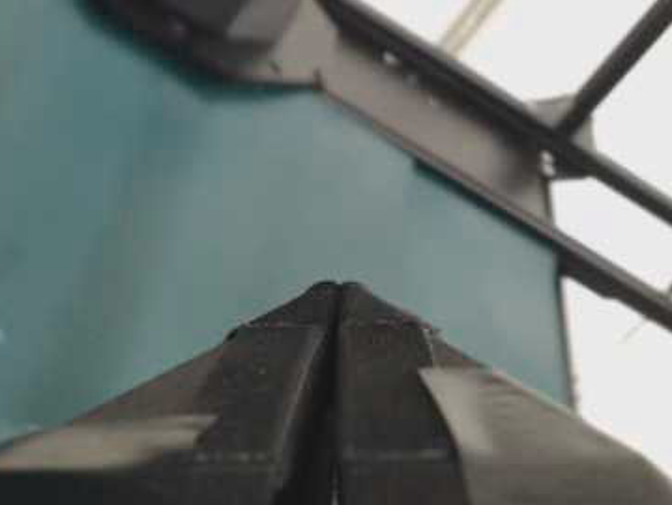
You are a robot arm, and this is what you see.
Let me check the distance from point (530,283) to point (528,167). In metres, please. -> approximately 0.151 m
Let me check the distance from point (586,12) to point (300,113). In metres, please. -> approximately 0.717 m
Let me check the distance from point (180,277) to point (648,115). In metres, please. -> approximately 0.907 m
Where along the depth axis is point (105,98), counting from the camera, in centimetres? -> approximately 61.2 cm
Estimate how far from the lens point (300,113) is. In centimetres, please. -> approximately 71.8 cm
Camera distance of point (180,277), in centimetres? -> approximately 54.2 cm
